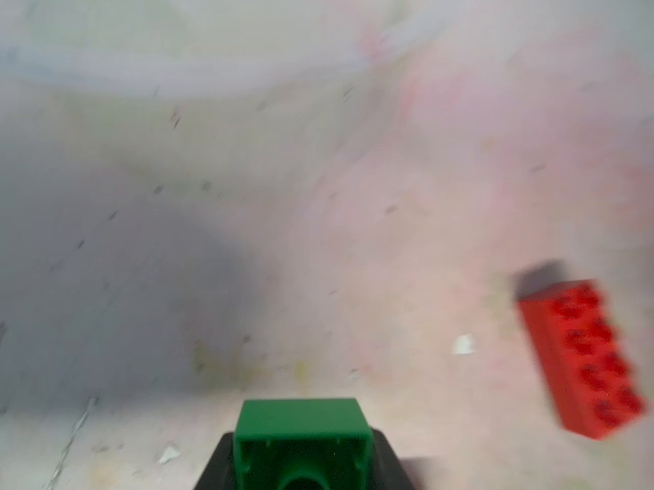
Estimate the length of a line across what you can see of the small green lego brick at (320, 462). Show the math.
Actual span: about 3.1 cm
Opposite edges: (234, 462), (369, 462)
Span in the image = 369 - 234 = 135 px
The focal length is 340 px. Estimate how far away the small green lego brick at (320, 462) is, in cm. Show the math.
Depth = focal length * actual span / span in the image = 340 * 3.1 / 135 = 7.8 cm
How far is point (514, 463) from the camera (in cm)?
16.6
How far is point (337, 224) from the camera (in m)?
0.168
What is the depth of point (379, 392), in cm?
16.0
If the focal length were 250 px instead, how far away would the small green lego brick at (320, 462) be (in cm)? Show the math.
Depth = focal length * actual span / span in the image = 250 * 3.1 / 135 = 5.7 cm
